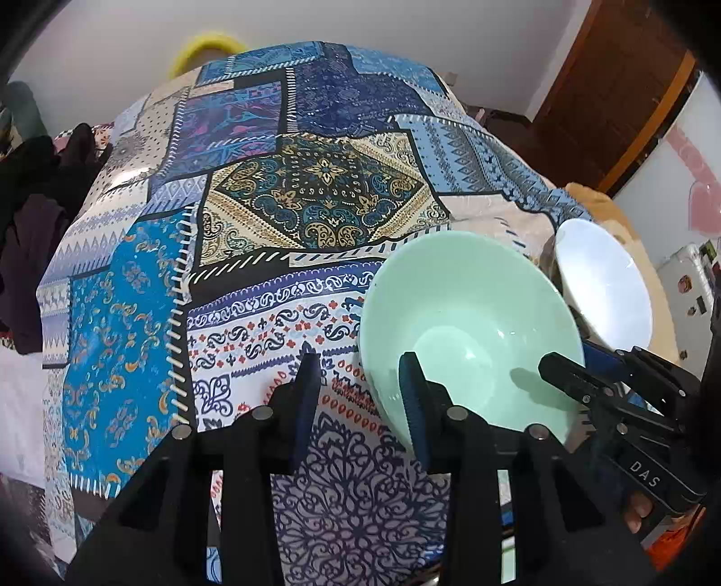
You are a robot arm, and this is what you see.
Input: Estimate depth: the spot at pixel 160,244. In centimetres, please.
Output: 20.5 centimetres
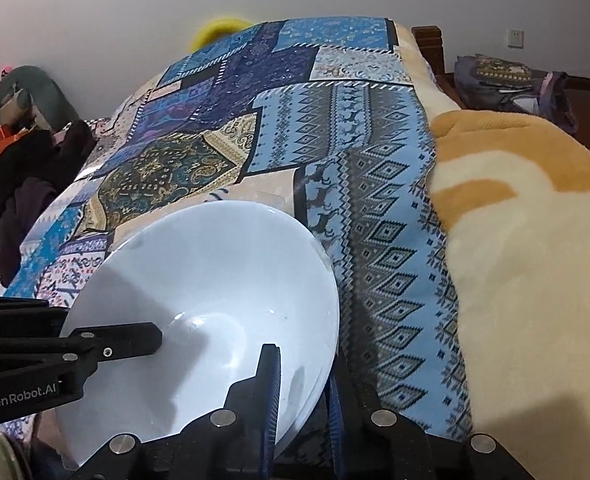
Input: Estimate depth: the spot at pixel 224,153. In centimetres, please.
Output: 35.4 centimetres
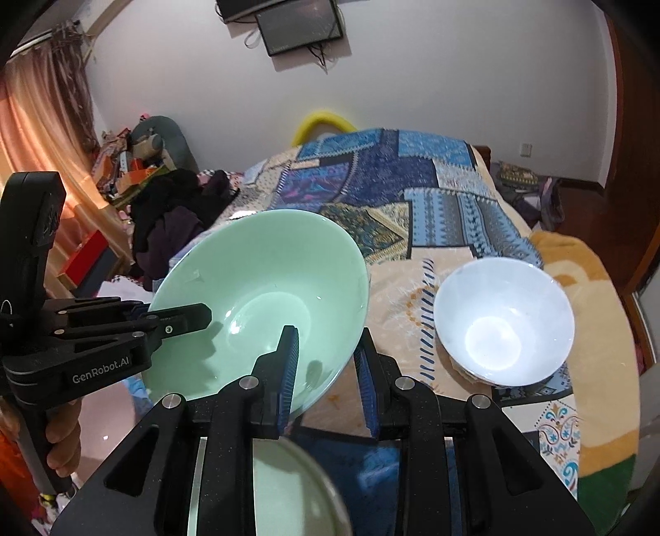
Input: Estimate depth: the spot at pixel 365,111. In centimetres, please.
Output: 117.0 centimetres
